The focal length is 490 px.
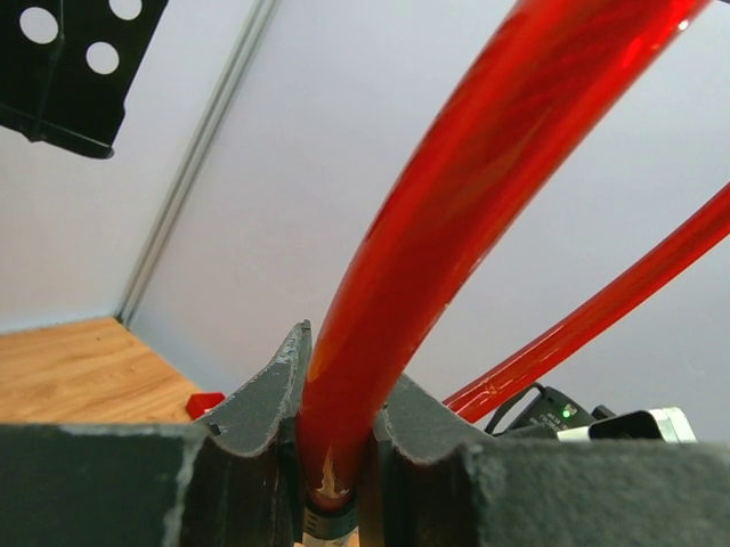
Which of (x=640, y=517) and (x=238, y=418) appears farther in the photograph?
(x=238, y=418)

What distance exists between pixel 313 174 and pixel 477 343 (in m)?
0.404

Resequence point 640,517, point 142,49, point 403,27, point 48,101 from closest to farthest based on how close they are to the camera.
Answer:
point 640,517 < point 48,101 < point 142,49 < point 403,27

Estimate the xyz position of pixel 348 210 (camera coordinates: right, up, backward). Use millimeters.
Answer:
(-30, 109, -859)

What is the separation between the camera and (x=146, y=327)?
1.006 m

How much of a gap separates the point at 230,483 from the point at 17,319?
0.935 meters

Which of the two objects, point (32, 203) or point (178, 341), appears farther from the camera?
point (178, 341)

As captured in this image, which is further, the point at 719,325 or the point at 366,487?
the point at 719,325

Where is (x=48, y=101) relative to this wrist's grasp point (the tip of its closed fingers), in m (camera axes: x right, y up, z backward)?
(-0.216, 0.141, -0.189)

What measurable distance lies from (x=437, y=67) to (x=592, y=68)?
81.3 centimetres

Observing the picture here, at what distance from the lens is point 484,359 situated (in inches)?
31.33

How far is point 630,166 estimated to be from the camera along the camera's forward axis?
72.1 cm

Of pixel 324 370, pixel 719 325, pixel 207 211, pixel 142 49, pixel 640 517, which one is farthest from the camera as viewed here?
pixel 207 211

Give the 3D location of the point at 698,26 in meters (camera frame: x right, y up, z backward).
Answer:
(0.452, 0.336, -0.691)

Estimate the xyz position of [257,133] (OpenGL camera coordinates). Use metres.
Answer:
(-0.201, 0.259, -0.908)

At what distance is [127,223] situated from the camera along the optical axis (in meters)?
0.893

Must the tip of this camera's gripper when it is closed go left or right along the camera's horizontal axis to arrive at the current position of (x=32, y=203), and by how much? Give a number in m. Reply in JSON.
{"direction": "left", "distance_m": 0.484}

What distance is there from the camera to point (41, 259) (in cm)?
76.8

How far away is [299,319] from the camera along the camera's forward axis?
0.896 m

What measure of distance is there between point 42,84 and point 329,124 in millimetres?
570

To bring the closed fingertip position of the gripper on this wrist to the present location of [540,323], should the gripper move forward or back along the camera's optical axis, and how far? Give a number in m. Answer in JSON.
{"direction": "forward", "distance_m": 0.619}

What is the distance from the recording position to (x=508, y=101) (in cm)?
5.7

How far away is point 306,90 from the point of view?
2.867 ft

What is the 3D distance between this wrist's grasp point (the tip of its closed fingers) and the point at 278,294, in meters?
0.774

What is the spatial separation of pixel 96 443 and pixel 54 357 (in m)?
0.892

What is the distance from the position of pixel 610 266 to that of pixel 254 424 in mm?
754

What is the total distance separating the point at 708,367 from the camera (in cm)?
69.3
